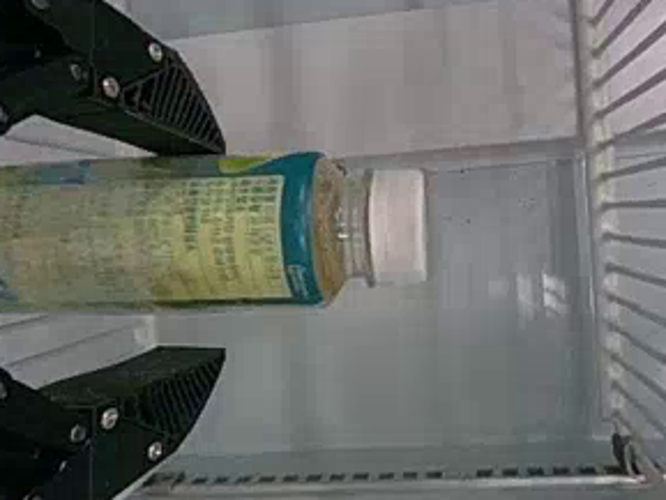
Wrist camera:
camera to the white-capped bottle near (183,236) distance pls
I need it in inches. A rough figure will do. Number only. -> 6
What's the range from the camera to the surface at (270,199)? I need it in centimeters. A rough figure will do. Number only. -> 16
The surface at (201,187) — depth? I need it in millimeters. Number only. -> 167
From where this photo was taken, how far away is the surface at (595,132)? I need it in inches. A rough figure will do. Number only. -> 10
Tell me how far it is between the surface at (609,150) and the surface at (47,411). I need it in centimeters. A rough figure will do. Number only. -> 27
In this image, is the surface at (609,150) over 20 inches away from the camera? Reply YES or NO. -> NO.
